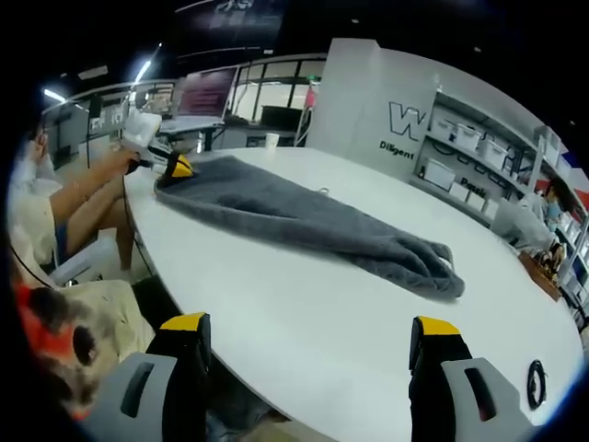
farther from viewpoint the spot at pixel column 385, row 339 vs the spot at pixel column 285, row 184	spot at pixel column 285, row 184
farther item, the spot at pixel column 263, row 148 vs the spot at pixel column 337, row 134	spot at pixel column 337, row 134
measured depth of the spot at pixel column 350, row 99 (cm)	231.5
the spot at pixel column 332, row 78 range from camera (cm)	228.7
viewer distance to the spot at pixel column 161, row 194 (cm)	30.9
